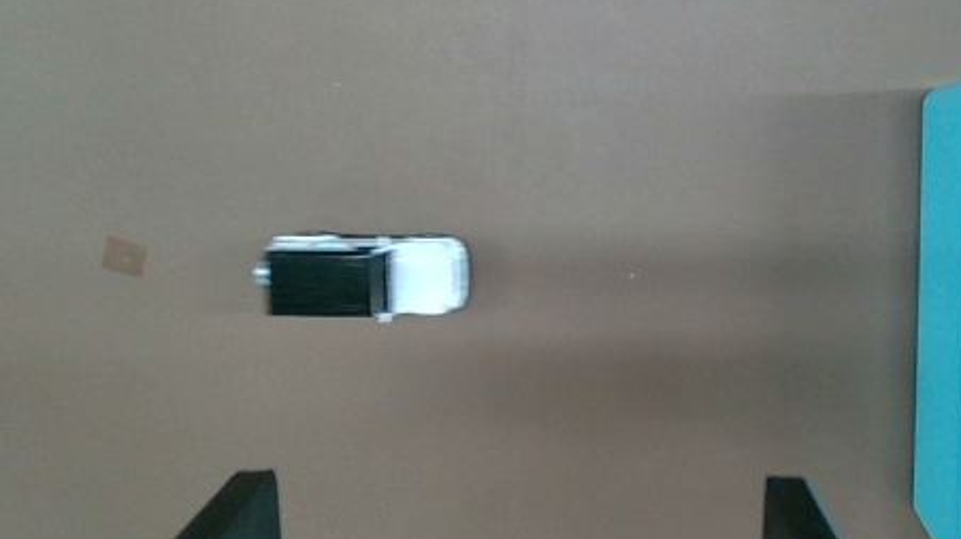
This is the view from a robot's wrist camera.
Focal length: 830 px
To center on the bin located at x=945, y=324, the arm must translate right.
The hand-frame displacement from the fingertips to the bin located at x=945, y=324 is 23.8 cm right, 6.0 cm down and 34.0 cm forward.
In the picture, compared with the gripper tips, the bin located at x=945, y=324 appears higher.
